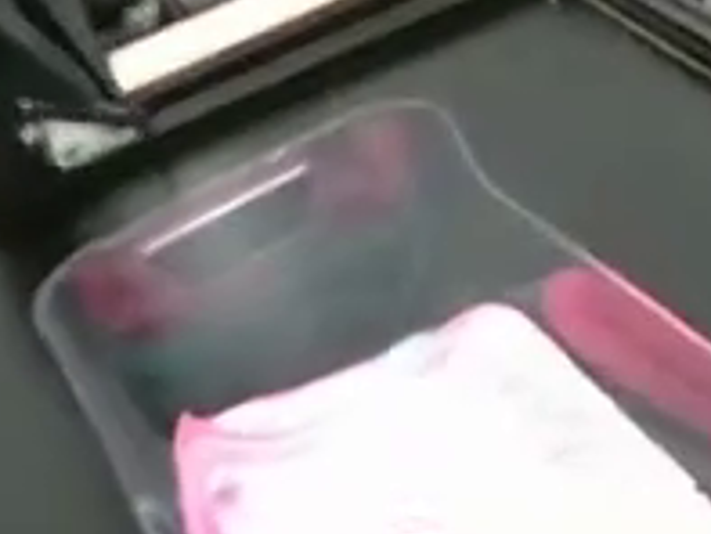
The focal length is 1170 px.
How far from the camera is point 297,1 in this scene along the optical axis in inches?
31.63

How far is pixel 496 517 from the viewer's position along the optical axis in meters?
0.338

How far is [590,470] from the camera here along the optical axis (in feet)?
1.117

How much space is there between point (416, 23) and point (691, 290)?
300 mm

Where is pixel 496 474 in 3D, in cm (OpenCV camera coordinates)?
(4.2, 6.3, 35.1)

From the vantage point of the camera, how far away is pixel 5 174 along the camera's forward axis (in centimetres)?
67.9

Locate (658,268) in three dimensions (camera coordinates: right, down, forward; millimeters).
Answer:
(128, 2, 510)

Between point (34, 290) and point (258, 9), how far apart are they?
28.2 cm

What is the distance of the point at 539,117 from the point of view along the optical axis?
2.073 ft

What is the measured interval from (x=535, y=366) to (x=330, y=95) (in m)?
0.364

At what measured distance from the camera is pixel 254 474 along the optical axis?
1.255 ft

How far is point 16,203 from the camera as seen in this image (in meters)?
0.688

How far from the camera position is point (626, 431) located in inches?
13.75

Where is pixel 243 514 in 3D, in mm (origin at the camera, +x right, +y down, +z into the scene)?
(-36, 80, 370)

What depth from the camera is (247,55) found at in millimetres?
756
